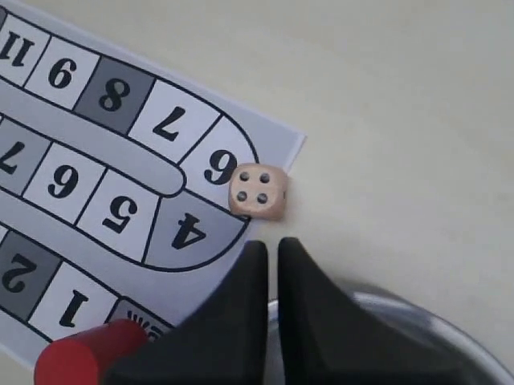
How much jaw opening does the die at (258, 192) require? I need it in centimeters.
3.1 centimeters
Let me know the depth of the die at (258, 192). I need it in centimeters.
21.4 centimeters
